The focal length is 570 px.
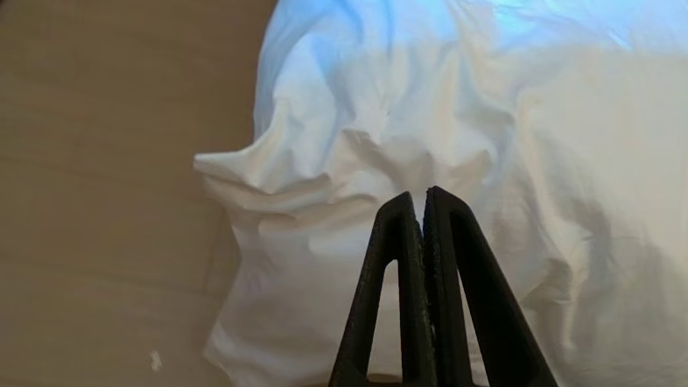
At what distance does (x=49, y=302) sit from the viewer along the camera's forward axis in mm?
946

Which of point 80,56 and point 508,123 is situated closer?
point 508,123

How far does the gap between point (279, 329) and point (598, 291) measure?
0.362 metres

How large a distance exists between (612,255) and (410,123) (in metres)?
0.252

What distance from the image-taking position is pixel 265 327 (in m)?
0.693

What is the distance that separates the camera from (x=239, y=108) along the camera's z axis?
1254 mm

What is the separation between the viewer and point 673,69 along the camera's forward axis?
2.152 feet

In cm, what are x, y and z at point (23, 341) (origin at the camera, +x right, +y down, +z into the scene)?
(-50.3, 23.3, 90.6)

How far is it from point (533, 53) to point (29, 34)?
109.8 cm

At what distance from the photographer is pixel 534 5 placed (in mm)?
667

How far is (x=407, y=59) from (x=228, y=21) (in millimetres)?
940

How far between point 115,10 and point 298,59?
927 millimetres

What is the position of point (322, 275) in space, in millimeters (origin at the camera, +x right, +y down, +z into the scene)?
(-21, 85, 595)

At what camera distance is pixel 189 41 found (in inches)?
52.58

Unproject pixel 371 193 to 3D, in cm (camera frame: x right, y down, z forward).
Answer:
(2.8, 0.0, 55.2)

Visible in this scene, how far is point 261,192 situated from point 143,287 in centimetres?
52.8

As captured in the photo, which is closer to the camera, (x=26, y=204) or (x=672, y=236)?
(x=672, y=236)

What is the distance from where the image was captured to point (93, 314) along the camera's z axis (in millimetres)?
948

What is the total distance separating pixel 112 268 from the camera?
1.000m

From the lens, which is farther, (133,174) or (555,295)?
(133,174)

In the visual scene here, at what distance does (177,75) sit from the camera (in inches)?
50.04
